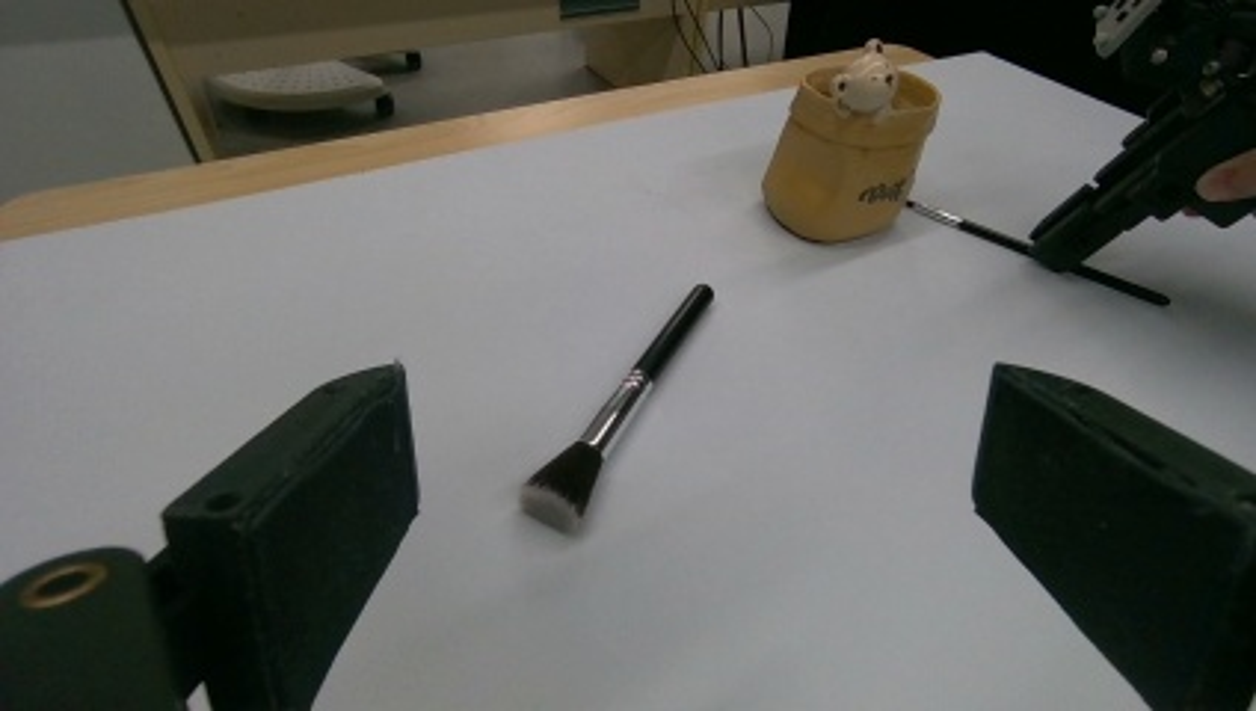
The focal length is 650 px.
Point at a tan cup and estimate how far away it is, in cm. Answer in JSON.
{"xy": [851, 158], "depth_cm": 33.4}
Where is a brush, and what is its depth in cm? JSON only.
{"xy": [620, 407], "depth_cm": 26.0}
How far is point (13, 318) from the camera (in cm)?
29.2
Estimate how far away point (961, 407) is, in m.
0.282
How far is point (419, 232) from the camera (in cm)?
35.9
